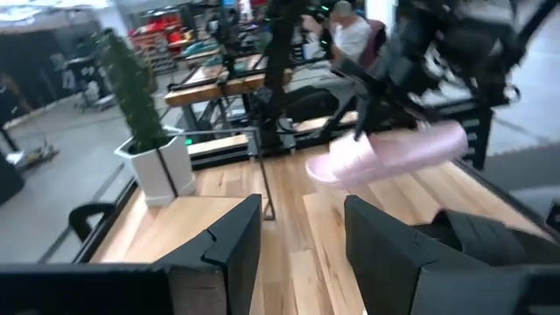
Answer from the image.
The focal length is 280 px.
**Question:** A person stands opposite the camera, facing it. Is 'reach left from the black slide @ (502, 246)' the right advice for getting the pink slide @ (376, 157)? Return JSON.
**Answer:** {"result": "no"}

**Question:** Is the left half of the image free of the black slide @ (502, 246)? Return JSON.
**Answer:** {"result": "yes"}

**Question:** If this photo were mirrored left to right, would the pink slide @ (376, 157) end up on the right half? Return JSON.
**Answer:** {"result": "no"}

